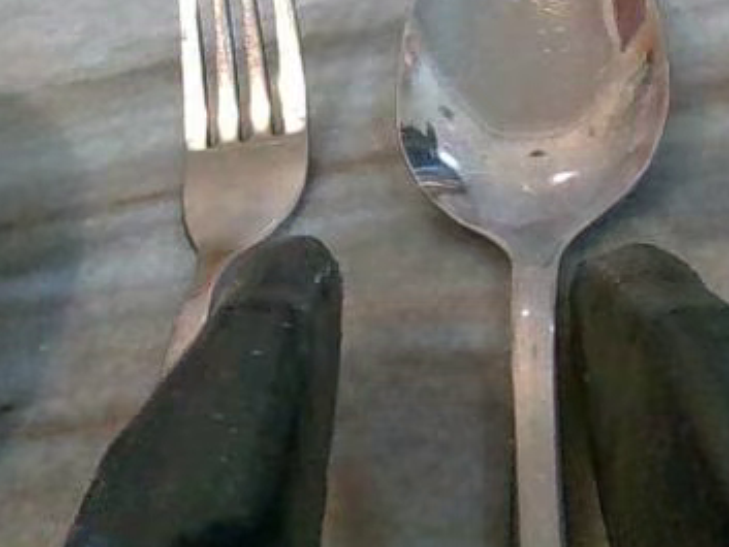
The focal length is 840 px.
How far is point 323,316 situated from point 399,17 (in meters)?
0.076

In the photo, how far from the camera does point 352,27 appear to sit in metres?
0.156

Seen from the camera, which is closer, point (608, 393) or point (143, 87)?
point (608, 393)

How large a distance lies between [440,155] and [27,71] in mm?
107

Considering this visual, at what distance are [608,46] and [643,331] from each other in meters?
0.056

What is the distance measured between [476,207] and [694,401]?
0.059m

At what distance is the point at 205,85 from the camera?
148 mm

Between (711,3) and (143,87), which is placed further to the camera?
(143,87)

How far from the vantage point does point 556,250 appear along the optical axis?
0.378 ft

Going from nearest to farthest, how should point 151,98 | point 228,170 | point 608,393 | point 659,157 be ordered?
point 608,393 → point 659,157 → point 228,170 → point 151,98

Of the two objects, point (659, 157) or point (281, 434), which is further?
point (659, 157)

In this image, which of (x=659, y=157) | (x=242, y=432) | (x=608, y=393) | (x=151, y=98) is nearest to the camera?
(x=242, y=432)

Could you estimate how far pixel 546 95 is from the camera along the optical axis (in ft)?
0.399

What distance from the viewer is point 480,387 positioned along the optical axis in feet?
0.335

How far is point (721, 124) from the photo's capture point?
0.378 ft

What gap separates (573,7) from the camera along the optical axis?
0.401 ft

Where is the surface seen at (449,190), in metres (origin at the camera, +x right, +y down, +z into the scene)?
(0.013, -0.013, 0.126)

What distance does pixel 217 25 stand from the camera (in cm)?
15.6

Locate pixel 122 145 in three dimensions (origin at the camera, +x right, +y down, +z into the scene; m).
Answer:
(-0.045, -0.024, 0.156)

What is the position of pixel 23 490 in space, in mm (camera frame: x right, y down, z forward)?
(-46, 29, 114)

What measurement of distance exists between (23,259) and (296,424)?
0.086 meters

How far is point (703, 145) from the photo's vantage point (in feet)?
0.374

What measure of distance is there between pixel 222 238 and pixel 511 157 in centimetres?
4.5
